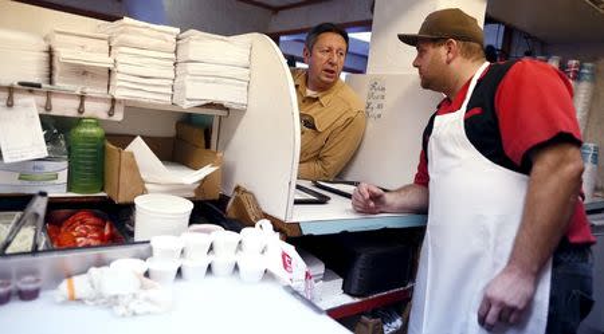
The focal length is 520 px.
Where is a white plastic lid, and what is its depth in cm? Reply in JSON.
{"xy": [164, 204], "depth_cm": 152.1}
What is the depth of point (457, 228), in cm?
161.9
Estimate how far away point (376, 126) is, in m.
2.333
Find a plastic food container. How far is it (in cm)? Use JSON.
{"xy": [160, 215], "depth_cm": 144.5}
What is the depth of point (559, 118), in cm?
140.6
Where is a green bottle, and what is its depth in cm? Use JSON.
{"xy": [86, 157], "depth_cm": 167.7}
